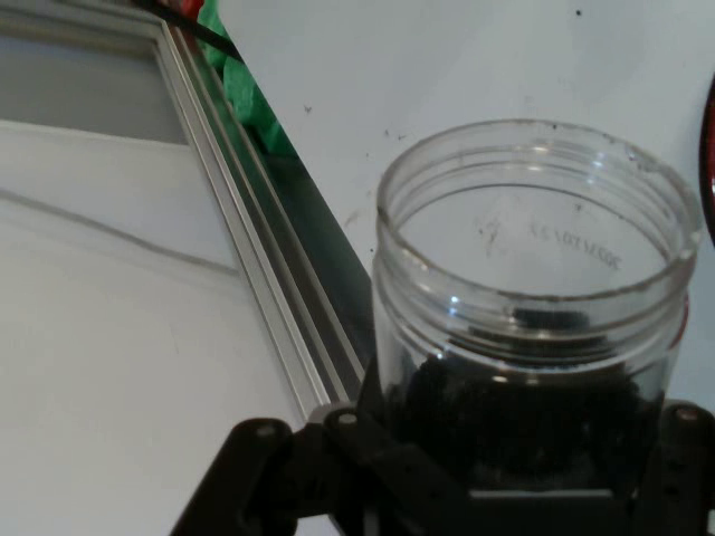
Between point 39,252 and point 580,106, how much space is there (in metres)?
0.55

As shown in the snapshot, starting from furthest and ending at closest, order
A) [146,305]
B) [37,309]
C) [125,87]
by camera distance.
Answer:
[125,87] → [146,305] → [37,309]

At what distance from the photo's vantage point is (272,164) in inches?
34.80

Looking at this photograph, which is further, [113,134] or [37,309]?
[113,134]

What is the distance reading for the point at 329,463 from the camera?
132mm

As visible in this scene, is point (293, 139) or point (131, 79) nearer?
point (293, 139)

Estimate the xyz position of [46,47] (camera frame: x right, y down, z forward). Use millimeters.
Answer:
(-442, -314, 969)

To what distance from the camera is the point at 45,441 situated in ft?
1.75

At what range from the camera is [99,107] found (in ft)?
2.98

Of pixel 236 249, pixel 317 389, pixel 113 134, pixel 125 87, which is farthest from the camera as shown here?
pixel 125 87

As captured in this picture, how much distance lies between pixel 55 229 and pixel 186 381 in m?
0.23

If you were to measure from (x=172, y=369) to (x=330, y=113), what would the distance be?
27.8cm

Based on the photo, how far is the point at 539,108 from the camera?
1.207ft

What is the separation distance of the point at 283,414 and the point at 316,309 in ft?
0.34

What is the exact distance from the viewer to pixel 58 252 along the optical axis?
68.5 cm

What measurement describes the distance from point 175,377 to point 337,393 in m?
0.16

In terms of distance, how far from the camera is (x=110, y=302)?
665 mm

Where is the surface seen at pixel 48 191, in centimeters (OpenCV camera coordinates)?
(-33.8, -8.4, 74.6)

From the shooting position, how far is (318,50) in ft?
1.91

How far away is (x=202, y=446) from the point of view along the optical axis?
0.58m

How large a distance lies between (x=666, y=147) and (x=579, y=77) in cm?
6.5

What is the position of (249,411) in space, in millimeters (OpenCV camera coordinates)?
(-100, 133, 625)

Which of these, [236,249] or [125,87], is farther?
[125,87]
